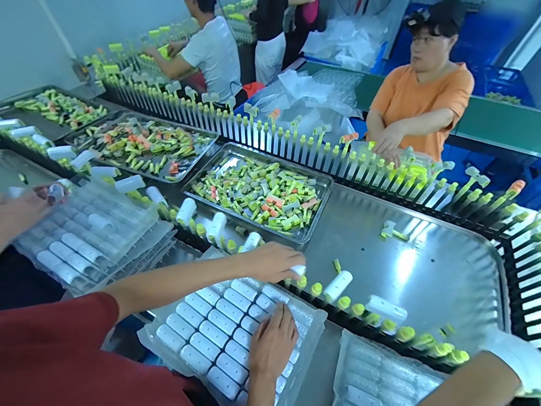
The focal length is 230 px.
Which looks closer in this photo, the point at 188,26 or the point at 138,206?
the point at 138,206

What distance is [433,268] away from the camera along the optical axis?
0.976 metres

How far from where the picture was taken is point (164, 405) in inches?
12.36

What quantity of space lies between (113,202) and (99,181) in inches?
4.57

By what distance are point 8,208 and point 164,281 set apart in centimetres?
49.4

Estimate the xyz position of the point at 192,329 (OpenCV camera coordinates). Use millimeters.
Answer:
(-194, 314, 573)

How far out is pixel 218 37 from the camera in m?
1.367

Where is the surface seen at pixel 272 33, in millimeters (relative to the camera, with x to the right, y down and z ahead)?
(22, -1752, 2394)

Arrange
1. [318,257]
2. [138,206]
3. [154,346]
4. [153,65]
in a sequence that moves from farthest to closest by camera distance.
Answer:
[153,65] → [318,257] → [138,206] → [154,346]

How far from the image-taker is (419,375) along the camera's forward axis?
1.837 ft

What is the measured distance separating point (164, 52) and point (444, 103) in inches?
70.72

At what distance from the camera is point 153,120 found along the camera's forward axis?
49.83 inches

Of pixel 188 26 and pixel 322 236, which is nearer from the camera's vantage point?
pixel 322 236

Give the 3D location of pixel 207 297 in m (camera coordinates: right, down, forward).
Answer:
(-0.170, 0.253, 0.620)

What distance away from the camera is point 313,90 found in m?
1.330

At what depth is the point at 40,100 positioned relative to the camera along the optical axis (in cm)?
147.2

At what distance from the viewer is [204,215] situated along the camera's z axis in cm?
97.0

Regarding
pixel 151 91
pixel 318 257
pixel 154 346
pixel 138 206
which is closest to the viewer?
pixel 154 346

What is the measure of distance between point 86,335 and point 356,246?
0.835 metres

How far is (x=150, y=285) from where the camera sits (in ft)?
1.456

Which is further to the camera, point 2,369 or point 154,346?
point 154,346

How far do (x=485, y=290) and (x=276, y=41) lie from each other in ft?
8.035

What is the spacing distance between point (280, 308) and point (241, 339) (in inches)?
4.73
